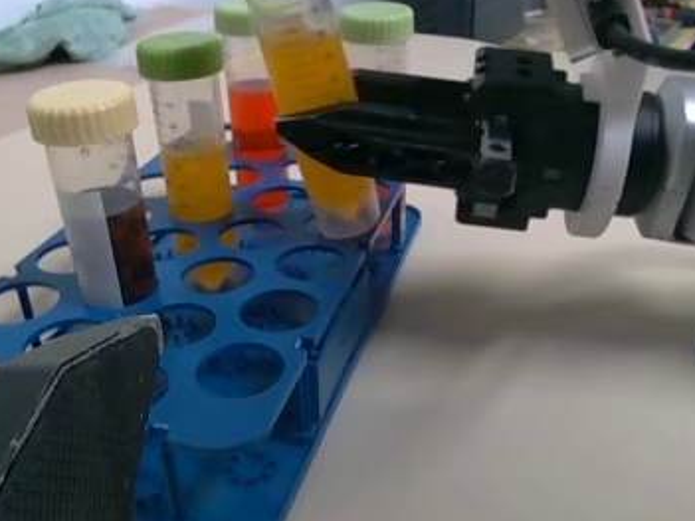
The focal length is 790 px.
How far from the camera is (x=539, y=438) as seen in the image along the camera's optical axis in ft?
0.910

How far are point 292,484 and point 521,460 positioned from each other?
0.080 metres

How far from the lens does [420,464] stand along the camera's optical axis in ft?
0.885

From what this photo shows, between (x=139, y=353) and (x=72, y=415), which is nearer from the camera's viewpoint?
(x=72, y=415)

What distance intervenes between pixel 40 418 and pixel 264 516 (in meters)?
0.187

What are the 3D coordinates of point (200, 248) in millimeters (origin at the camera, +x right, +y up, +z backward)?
(-60, 5, -322)

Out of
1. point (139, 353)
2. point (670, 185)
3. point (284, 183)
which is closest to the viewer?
point (139, 353)

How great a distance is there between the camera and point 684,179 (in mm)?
281

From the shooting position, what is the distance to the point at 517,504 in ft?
0.824

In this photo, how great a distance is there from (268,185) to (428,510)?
18.3 cm

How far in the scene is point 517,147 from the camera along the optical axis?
0.281 m

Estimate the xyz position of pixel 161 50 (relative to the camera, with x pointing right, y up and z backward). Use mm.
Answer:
(-73, 83, -308)

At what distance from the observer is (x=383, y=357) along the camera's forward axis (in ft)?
1.073

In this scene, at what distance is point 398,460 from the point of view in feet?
0.893

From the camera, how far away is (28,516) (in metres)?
0.066

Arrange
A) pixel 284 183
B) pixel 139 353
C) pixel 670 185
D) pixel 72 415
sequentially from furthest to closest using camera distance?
pixel 284 183 → pixel 670 185 → pixel 139 353 → pixel 72 415

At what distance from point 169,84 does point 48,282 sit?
0.300 ft

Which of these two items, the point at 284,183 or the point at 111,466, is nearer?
the point at 111,466

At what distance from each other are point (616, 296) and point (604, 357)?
2.03 inches

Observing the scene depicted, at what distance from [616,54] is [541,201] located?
0.059m

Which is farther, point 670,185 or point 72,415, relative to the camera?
point 670,185

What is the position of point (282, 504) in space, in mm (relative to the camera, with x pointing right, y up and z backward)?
(-20, -78, -247)

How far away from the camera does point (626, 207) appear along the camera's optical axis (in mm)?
293
